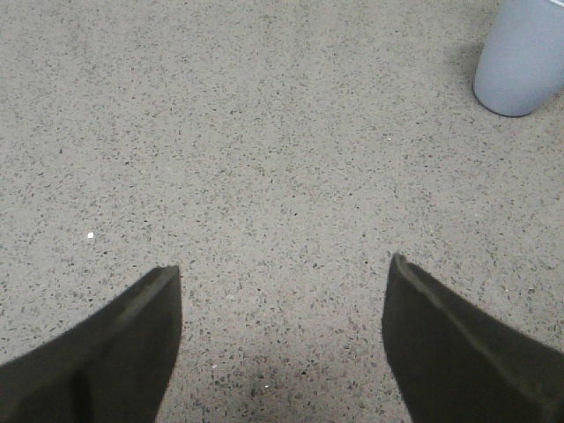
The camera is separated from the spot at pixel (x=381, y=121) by 0.347 meters.
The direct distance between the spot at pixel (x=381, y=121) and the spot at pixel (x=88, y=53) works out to 0.252 meters.
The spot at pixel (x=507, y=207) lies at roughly 0.308 meters from the camera.
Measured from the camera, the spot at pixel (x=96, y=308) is 0.250 meters away.
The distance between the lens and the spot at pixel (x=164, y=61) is 0.370 meters.
